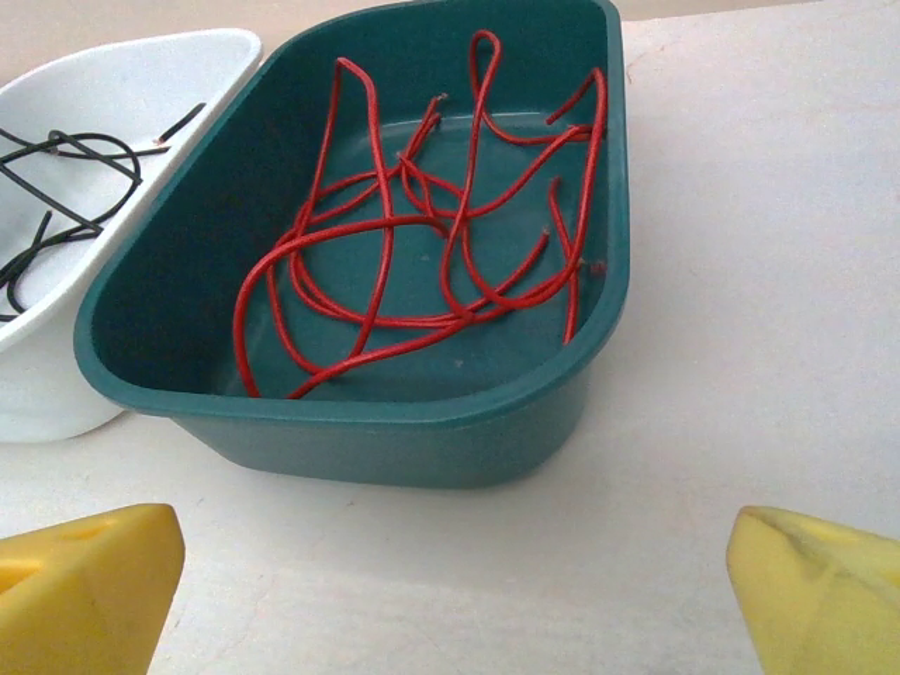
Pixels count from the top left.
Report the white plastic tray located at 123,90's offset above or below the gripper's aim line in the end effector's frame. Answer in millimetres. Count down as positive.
-56

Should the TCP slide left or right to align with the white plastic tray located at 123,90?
left

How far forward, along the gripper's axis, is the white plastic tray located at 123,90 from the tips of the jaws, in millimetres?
303

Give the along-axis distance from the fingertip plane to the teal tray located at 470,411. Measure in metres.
0.031

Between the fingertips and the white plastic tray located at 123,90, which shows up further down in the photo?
the fingertips

